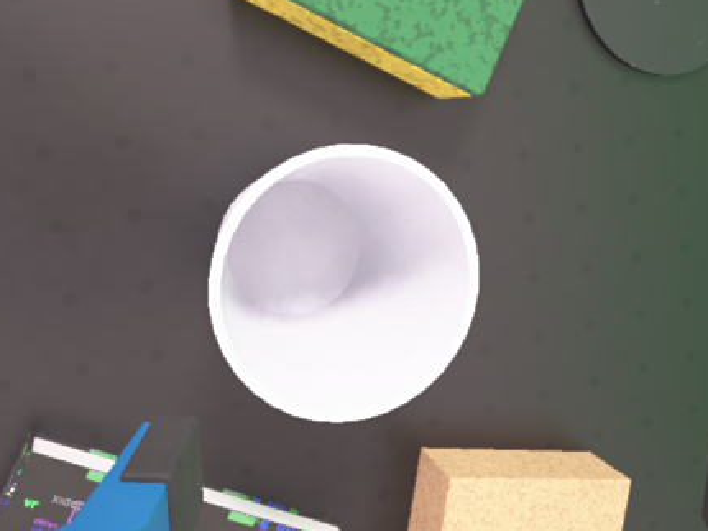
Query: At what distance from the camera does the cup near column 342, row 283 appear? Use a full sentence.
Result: In this image, the depth of the cup near column 342, row 283 is roughly 32.2 cm.
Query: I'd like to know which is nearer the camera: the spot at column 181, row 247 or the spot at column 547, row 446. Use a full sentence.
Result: Of the spot at column 181, row 247 and the spot at column 547, row 446, the lower depth value goes to the spot at column 181, row 247.
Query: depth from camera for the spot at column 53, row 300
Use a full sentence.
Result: The depth at the spot at column 53, row 300 is 29.5 cm.
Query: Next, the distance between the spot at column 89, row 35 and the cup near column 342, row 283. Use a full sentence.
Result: The distance separating the spot at column 89, row 35 and the cup near column 342, row 283 is roughly 13.4 cm.
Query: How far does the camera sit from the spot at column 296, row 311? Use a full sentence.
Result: The estimated depth of the spot at column 296, row 311 from the camera is 31.9 cm.
